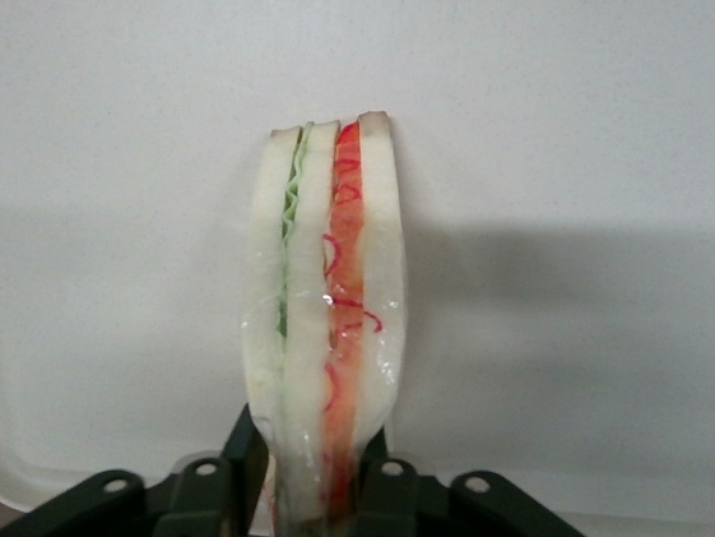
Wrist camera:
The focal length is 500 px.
<question>I'm checking: the point at (599,295) further than 13 cm from the camera?</question>
<answer>Yes.</answer>
<question>The point at (634,524) is less than 50 cm from camera, true?</question>
<answer>Yes.</answer>
<question>I'm trying to figure out if the point at (24,521) or the point at (279,125) is closer to the camera. Which?</question>
<answer>The point at (24,521).</answer>
<question>what is distance between the point at (24,521) and the point at (279,125)
[cm] Roughly is fine.</question>
<answer>Approximately 15 cm.</answer>
<question>distance from camera to the point at (507,346) in cm? Roughly is fine.</question>
<answer>Approximately 21 cm.</answer>
